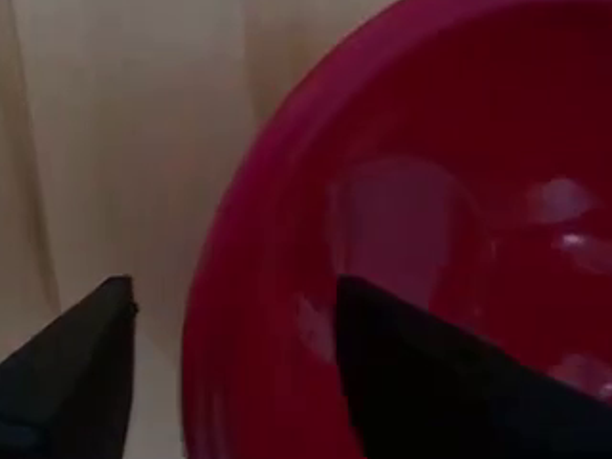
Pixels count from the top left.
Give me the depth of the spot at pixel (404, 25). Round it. approx. 0.09 m
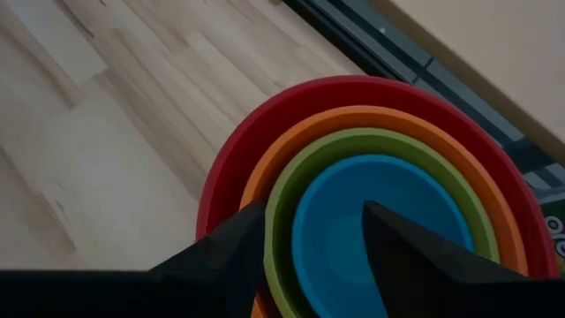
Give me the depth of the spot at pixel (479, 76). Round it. approx. 0.36 m
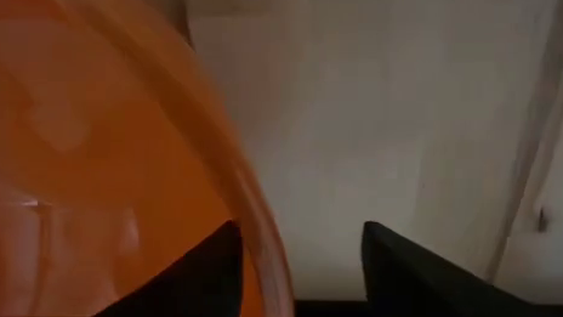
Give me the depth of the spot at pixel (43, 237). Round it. approx. 0.17 m
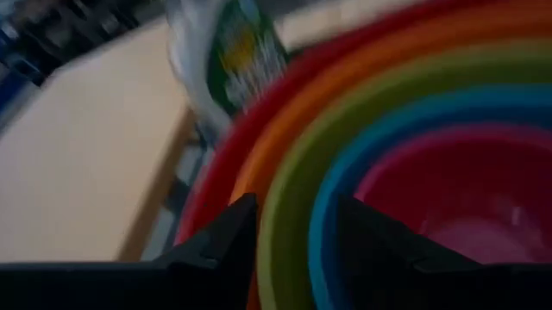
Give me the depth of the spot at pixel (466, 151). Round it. approx. 0.12 m
